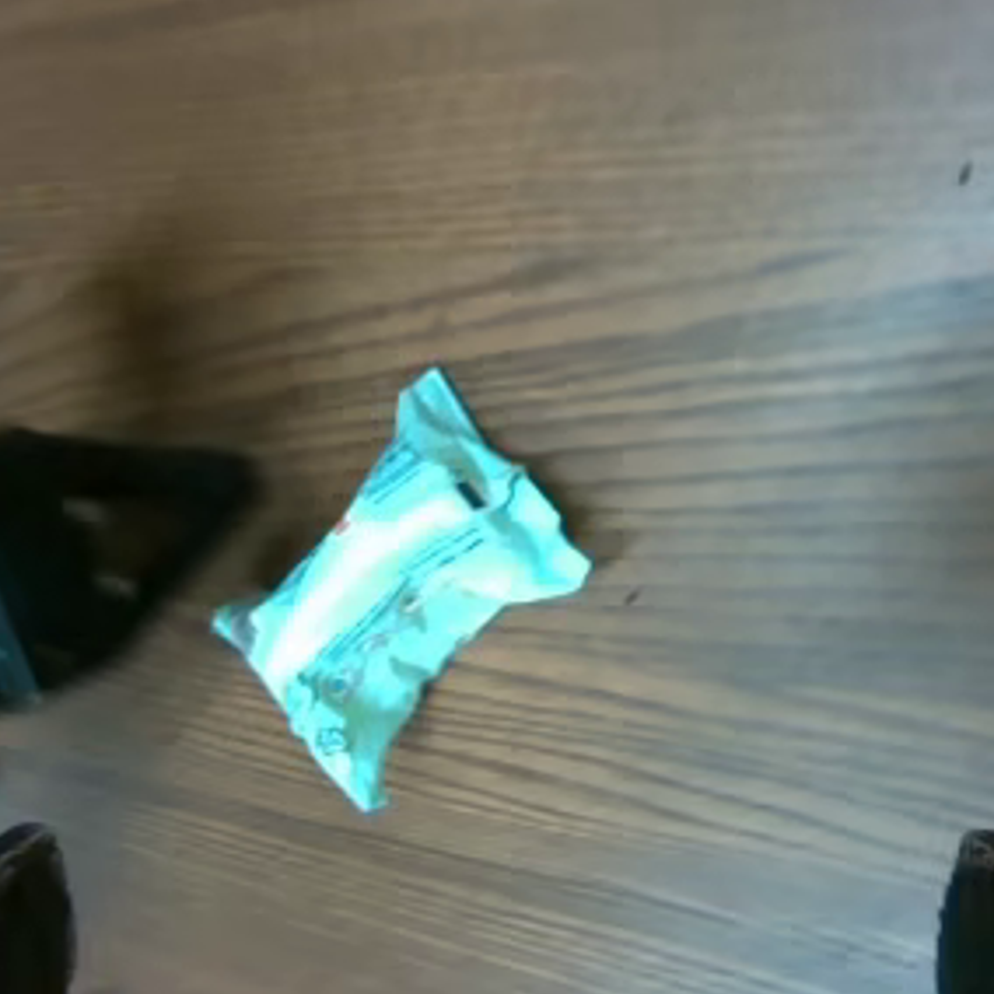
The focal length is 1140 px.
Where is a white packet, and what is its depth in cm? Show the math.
Pixel: (446, 547)
Edges: (288, 714), (513, 465)
Span in the image = √((513 - 288)² + (714 - 465)²) = 336 px
Actual span ≈ 10.7 cm
Depth = focal length × actual span / span in the image = 1140 × 10.7 / 336 = 36.3 cm
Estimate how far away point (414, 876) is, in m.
0.384
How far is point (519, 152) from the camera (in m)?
0.336
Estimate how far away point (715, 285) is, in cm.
31.5
